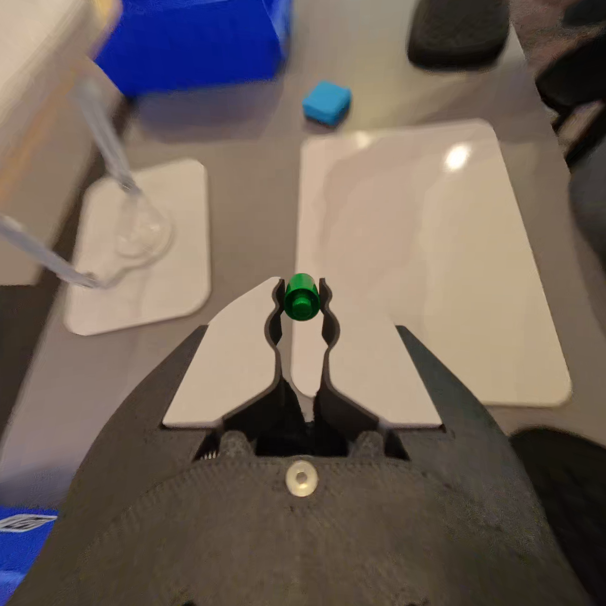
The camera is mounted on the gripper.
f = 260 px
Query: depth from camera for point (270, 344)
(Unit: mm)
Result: 85 mm from the camera.
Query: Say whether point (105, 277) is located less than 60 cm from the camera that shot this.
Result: Yes
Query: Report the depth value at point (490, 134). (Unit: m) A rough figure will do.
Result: It's 0.30 m away.
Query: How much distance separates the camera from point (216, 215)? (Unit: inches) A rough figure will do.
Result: 13 in or so.
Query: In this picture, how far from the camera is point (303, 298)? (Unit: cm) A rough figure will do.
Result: It's roughly 12 cm from the lens.
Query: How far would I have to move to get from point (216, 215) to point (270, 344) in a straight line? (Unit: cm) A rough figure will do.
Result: roughly 28 cm
